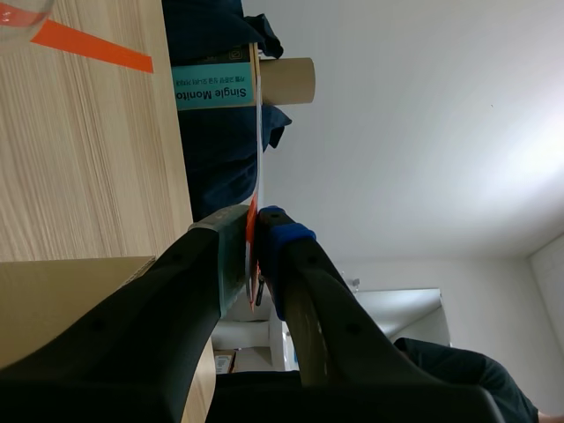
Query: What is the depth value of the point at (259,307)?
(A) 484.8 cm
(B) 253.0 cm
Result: (B)
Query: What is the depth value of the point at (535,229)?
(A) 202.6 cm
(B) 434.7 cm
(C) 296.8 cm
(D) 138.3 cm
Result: (A)
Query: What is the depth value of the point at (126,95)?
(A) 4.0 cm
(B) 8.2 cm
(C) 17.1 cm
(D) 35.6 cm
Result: (D)
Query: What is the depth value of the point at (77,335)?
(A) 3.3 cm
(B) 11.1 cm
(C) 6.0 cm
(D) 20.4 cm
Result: (C)
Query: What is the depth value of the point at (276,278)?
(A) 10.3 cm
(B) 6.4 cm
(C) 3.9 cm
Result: (A)
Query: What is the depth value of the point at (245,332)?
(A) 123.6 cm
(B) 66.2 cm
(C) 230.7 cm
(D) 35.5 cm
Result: (C)
